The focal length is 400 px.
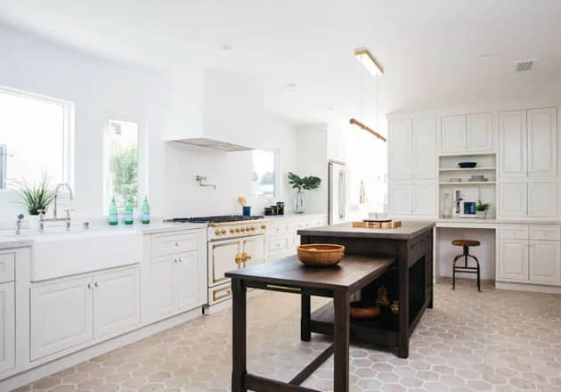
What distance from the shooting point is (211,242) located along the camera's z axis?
4.20 meters

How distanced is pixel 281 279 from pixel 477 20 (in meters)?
2.57

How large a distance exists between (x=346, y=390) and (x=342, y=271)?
636 millimetres

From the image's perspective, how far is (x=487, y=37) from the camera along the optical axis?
342 centimetres

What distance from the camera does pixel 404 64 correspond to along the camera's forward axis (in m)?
4.11

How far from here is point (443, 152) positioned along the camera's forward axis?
6.00 meters

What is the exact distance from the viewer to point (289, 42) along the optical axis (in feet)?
11.6

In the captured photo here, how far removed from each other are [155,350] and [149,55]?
8.78 ft

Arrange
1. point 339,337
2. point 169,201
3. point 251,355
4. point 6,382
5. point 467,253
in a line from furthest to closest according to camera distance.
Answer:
1. point 467,253
2. point 169,201
3. point 251,355
4. point 6,382
5. point 339,337

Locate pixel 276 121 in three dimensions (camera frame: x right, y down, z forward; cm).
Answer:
(-7, -129, 685)

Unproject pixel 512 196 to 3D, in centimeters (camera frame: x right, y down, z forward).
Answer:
(324, 1, 552)

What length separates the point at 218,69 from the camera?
14.0 feet

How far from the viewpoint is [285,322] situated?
3.84m

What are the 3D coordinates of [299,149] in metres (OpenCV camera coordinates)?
(0.36, -0.89, 7.54)

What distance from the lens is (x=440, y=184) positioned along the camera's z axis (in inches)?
245

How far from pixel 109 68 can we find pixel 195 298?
2474 mm

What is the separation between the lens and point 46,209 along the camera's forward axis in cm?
340

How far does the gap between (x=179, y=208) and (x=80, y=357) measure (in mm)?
2057

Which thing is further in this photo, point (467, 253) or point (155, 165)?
point (467, 253)

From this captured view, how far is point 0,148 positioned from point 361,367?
10.9ft

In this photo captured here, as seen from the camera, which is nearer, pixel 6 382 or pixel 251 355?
pixel 6 382

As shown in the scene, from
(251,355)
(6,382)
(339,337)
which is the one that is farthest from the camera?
(251,355)

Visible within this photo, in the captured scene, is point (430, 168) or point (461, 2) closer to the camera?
point (461, 2)
